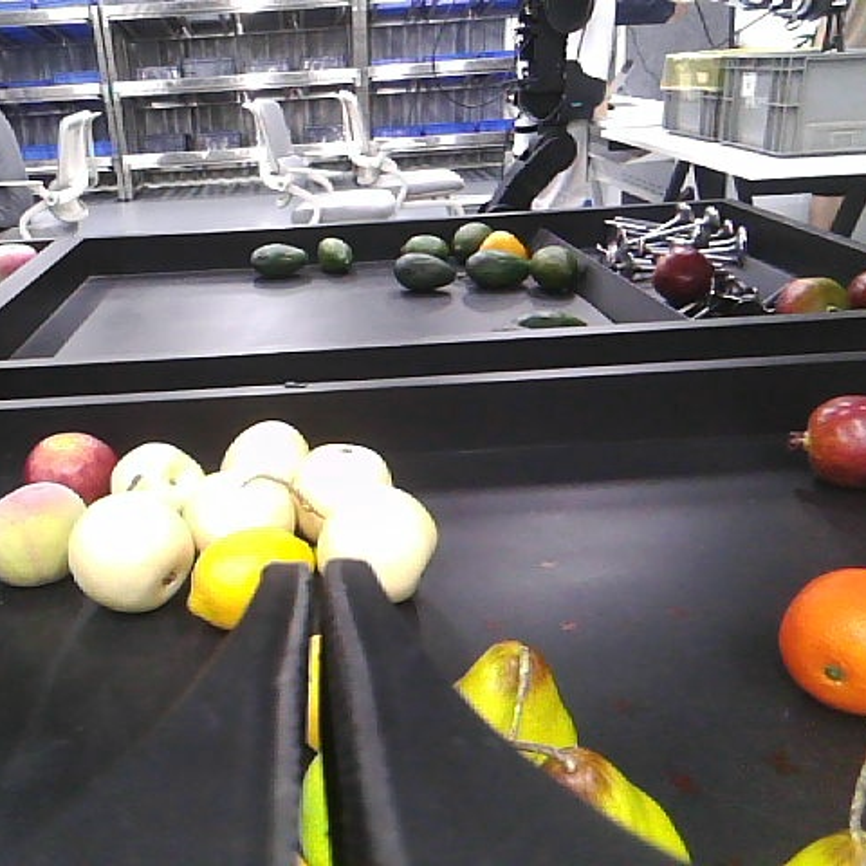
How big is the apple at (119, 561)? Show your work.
Real size: about 8.1 cm
Edge pixels: (87, 594), (173, 509)
Apparent size = sqrt((173 - 87)^2 + (594 - 509)^2) = 121 px
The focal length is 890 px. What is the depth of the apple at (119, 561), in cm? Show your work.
Depth = focal length * real size / apparent size = 890 * 8.1 / 121 = 59.6 cm
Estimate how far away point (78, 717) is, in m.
0.536
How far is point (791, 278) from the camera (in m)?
1.324
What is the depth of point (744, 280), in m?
1.342
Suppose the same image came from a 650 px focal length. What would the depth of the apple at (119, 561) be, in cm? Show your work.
Depth = focal length * real size / apparent size = 650 * 8.1 / 121 = 43.5 cm
